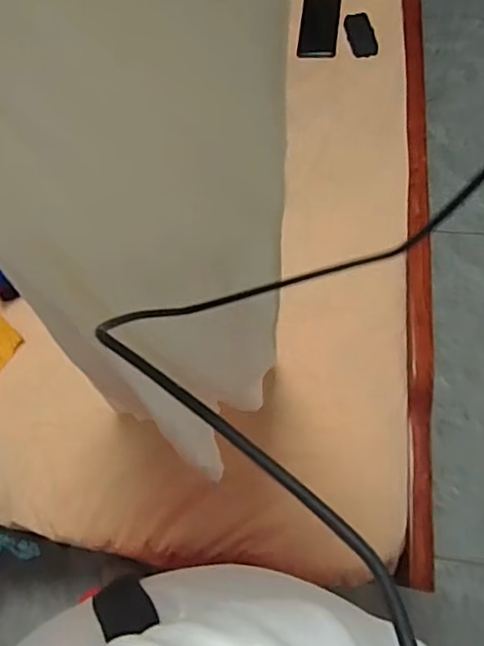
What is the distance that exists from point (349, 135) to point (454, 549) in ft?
2.851

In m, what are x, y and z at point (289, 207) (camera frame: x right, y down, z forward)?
(0.084, -0.212, 1.054)

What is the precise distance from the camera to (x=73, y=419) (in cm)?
93.0

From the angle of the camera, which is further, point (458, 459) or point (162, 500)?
point (458, 459)

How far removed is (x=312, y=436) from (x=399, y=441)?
0.128 m

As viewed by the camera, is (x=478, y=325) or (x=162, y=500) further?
(x=478, y=325)

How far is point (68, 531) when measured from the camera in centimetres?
90.2

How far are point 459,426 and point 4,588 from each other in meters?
1.146

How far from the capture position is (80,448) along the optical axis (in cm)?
91.8

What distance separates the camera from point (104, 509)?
90.3 cm

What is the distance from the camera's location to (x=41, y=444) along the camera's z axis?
92.7 centimetres

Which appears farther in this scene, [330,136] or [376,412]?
[330,136]

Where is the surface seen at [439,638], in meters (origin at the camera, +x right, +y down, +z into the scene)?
(0.378, 0.604, 1.243)

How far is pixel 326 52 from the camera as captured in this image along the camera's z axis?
3.879 ft

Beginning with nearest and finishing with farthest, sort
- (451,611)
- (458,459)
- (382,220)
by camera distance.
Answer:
(382,220) < (451,611) < (458,459)

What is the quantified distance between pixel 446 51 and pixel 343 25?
0.718 meters

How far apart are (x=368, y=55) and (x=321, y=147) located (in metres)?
0.270

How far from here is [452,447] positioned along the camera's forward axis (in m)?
1.416

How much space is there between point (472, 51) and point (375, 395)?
4.924ft

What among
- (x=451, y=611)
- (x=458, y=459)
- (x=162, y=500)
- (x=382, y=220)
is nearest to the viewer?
(x=162, y=500)

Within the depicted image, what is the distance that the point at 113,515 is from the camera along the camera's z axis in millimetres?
901

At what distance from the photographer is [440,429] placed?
1.412 meters

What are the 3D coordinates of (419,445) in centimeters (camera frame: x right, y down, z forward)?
(26.0, 17.6, 91.6)
